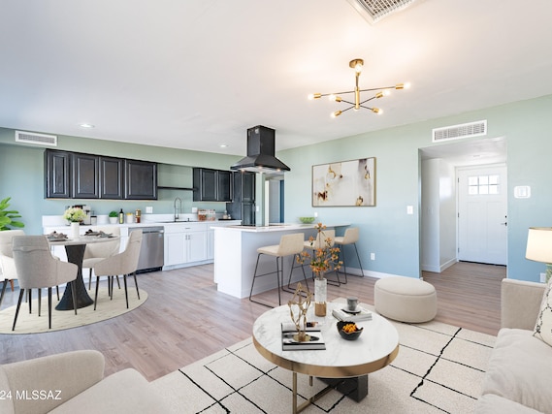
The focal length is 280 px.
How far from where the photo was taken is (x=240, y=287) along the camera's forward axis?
3.88m

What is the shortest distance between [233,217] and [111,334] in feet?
15.3

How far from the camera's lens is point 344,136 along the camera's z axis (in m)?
5.33

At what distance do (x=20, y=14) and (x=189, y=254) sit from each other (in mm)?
4694

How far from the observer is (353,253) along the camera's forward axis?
523cm

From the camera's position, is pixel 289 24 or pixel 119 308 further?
pixel 119 308

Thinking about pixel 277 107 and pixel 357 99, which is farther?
pixel 277 107

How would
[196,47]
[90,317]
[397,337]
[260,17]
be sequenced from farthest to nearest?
[90,317]
[196,47]
[260,17]
[397,337]

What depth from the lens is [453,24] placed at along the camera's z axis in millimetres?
1991

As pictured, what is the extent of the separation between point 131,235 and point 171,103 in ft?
5.69

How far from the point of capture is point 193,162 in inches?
261

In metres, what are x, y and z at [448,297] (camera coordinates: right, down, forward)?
(2.39, 1.24, 3.77)

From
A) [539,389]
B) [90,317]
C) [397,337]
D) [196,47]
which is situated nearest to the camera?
[539,389]

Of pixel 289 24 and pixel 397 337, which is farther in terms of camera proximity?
pixel 289 24

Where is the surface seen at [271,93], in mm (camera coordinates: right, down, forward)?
(-51, -1321, 3266)

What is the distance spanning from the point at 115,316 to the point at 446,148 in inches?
204

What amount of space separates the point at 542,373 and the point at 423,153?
4.15m

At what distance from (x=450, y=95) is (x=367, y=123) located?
4.54ft

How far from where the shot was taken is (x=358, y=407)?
1.69m

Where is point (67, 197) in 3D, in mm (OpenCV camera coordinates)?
(-3621, -170, 5037)

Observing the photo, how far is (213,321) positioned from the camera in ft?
10.1

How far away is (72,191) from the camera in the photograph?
16.7 ft

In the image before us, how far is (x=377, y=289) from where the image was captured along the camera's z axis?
3.01m
